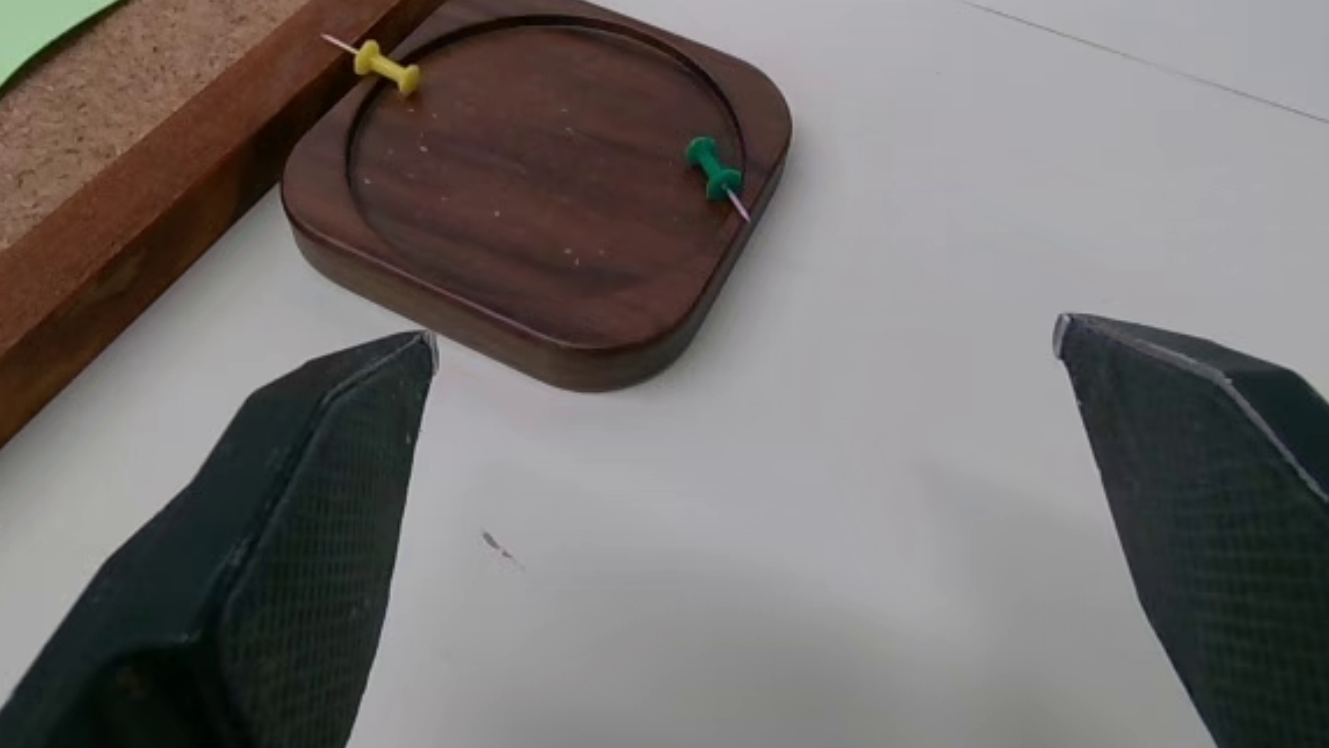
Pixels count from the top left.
Q1. In the real world, how wide is the board located at 516,205?
Options: 16 centimetres | 9 centimetres | 5 centimetres
A1. 9 centimetres

